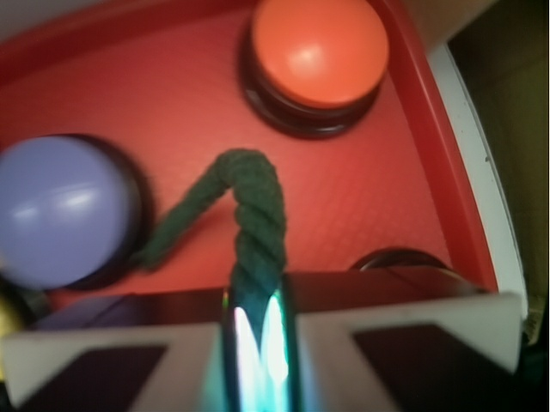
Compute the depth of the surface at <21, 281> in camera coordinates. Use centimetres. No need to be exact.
12cm
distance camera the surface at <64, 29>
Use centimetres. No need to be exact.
15cm
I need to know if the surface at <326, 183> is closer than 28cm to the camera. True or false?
true
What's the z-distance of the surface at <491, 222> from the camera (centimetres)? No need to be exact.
19cm
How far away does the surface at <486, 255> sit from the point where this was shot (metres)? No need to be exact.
0.17m
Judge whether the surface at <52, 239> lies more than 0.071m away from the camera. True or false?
true
